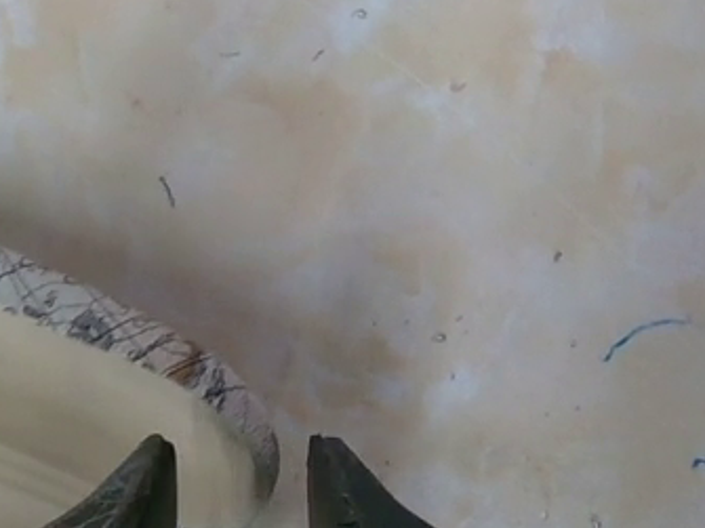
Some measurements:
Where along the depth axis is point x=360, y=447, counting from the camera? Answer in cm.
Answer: 17.2 cm
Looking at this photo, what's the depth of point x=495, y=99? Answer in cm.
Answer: 17.9 cm
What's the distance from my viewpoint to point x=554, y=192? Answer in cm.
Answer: 17.6 cm
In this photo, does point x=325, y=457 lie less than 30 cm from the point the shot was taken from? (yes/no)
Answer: yes
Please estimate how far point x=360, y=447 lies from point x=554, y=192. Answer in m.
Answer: 0.066 m
